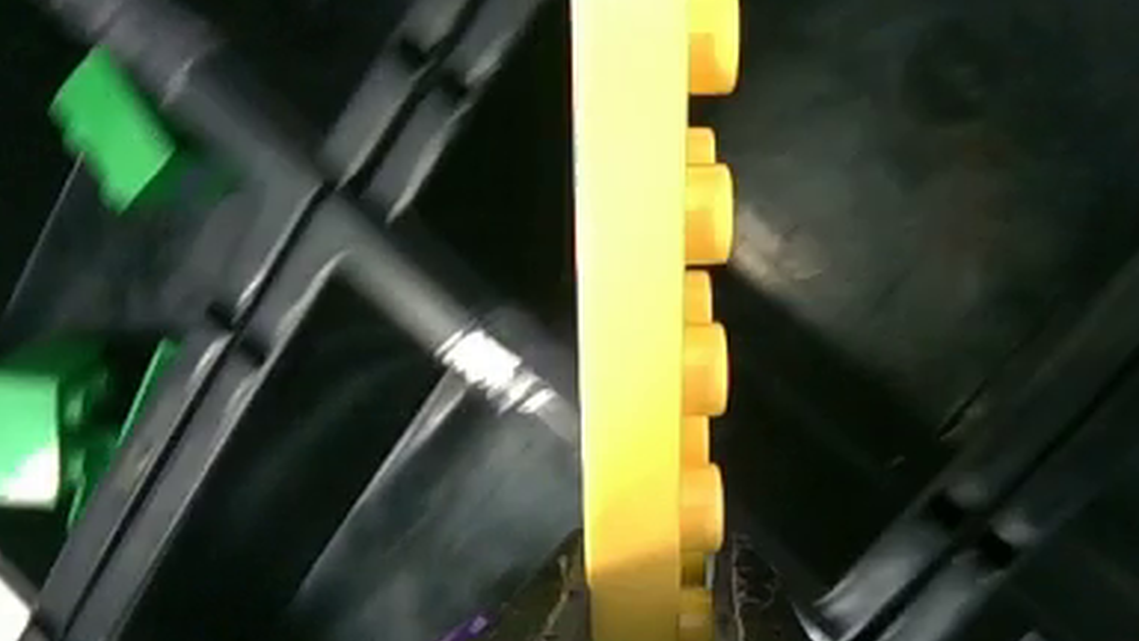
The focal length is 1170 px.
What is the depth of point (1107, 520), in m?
0.258
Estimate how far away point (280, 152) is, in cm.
20.6
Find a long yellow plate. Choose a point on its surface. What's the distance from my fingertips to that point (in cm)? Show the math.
Where the fingertips would meet: pixel (661, 563), depth ≈ 14.9 cm
Long yellow plate: pixel (636, 307), depth ≈ 11.3 cm
Forward = object depth - fingertip depth = 11.3 - 14.9 = -3.6 cm
Right of the fingertips ≈ -0.1 cm
Down from the fingertips ≈ -2.9 cm
Distance = √(forward² + right² + down²) = √((-3.6)² + (-0.1)² + (-2.9)²) = 4.6 cm
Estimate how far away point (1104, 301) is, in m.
0.177
